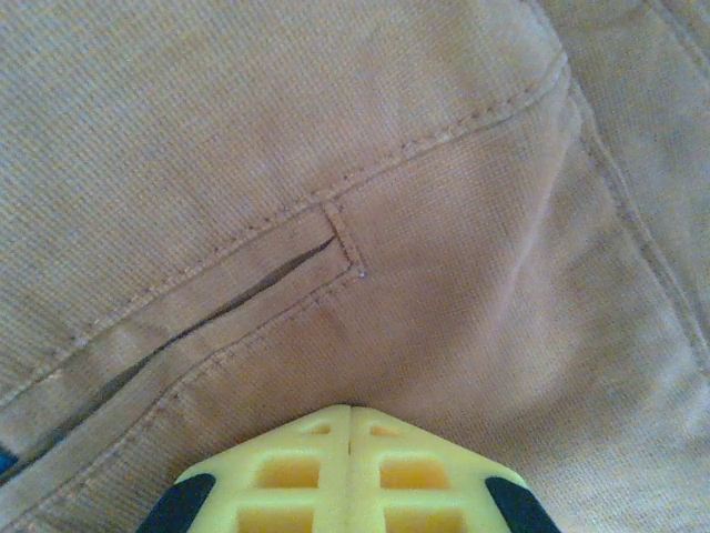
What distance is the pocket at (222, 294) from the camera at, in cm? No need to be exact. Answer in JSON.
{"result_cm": 7}
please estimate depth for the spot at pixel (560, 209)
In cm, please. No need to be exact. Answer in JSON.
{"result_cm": 9}
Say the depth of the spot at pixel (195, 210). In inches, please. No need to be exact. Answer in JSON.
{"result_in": 3}
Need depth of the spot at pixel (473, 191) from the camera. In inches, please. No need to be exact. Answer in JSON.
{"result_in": 3}
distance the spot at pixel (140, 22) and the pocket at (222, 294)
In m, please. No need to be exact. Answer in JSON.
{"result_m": 0.04}
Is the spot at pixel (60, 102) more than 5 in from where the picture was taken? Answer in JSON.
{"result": false}
